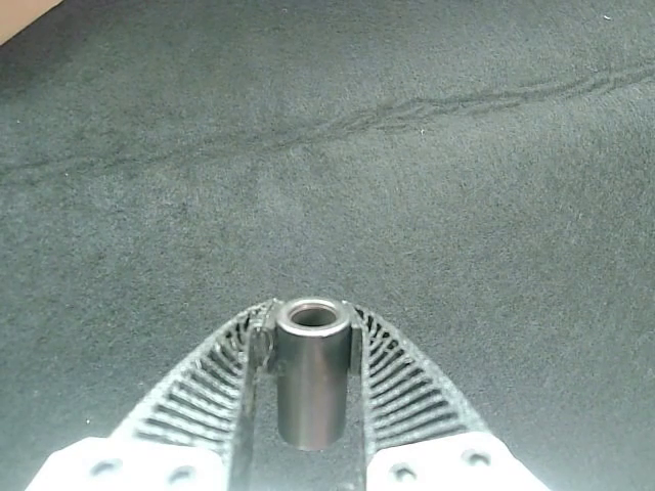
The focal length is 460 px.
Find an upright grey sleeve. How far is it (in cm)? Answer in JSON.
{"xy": [312, 384], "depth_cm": 12.0}
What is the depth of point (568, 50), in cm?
31.0
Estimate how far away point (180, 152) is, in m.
0.234
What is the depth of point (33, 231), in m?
0.207
